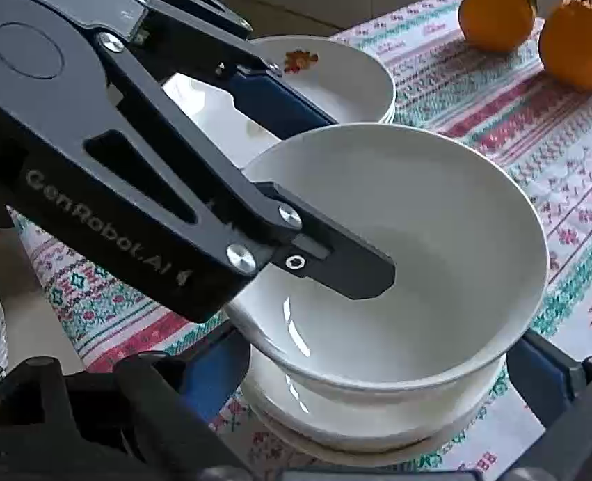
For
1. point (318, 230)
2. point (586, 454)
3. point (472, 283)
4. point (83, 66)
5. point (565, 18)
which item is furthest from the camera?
point (565, 18)

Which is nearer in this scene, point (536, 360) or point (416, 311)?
point (536, 360)

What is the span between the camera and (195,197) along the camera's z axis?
0.376 feet

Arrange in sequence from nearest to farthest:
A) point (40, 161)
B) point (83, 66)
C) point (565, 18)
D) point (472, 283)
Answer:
point (40, 161), point (83, 66), point (472, 283), point (565, 18)

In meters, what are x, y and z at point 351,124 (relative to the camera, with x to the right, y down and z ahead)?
(0.019, -0.040, 0.175)

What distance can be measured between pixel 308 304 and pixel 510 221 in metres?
0.072

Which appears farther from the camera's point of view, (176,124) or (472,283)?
(472,283)

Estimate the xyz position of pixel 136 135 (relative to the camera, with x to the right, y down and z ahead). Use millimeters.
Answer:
(-34, -21, 102)

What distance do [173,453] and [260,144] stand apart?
1.102 feet

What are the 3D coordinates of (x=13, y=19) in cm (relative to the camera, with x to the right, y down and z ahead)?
(-6.3, -4.6, 9.3)

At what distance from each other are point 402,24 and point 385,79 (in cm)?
20.3

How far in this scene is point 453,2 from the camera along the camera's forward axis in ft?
1.883

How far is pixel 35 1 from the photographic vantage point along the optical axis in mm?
102

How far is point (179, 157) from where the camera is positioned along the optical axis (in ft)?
0.369

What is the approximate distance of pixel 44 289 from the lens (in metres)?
0.323

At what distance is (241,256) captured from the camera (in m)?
0.106

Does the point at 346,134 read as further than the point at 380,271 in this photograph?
Yes

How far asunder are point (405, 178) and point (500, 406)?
0.456 feet

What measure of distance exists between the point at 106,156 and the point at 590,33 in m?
0.445

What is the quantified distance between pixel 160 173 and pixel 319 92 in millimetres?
349

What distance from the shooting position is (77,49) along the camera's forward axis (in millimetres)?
105

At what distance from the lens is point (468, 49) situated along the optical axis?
0.494 metres

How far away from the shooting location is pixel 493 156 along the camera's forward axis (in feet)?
1.217
